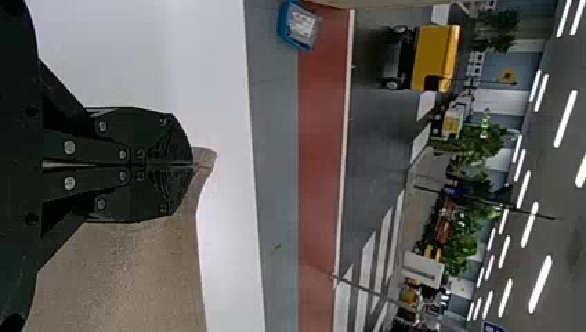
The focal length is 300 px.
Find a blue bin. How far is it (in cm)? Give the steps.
Location: (285, 24)
Endpoints: (278, 20), (316, 28)
Span in the image = √((316 - 278)² + (28 - 20)²) = 39 px
Physical span ≈ 23.9 cm
Distance = focal length × physical span / span in the image = 300 × 23.9 / 39 = 183.8 cm
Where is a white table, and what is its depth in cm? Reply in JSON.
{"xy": [145, 62], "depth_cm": 36.3}
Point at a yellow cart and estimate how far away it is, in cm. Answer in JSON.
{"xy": [436, 57], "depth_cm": 334.0}
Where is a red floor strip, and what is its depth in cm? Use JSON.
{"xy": [319, 145], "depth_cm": 268.1}
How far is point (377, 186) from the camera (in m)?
4.573
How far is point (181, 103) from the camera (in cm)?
41.4
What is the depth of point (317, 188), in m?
2.792
